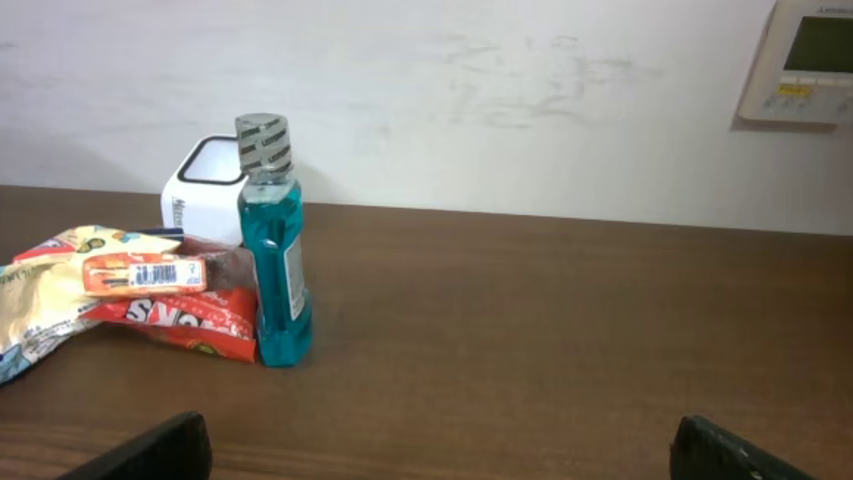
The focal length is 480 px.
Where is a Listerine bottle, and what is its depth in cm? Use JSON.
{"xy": [271, 196], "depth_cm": 30.0}
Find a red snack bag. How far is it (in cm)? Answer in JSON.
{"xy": [202, 321], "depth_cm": 34.7}
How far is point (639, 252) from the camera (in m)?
0.560
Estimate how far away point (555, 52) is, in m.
0.539
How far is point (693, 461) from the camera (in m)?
0.087
